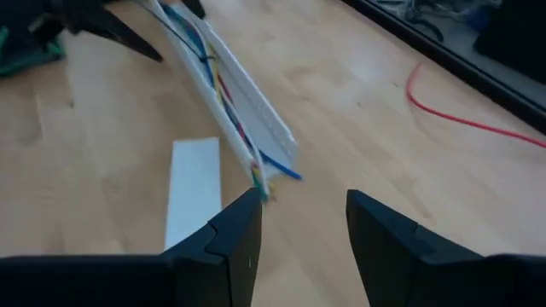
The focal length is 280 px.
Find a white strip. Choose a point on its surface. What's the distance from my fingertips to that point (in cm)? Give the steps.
Where the fingertips would meet: pixel (301, 201), depth ~ 10.9 cm
White strip: pixel (196, 192), depth ~ 28.4 cm
Forward = object depth - fingertip depth = 28.4 - 10.9 = 17.5 cm
Right of the fingertips ~ -9.0 cm
Down from the fingertips ~ 2.0 cm
Distance = sqrt(forward**2 + right**2 + down**2) = sqrt(17.5**2 + (-9.0)**2 + 2.0**2) = 19.8 cm
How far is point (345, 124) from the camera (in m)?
0.343
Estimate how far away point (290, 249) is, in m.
0.251
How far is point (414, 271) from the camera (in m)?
0.061
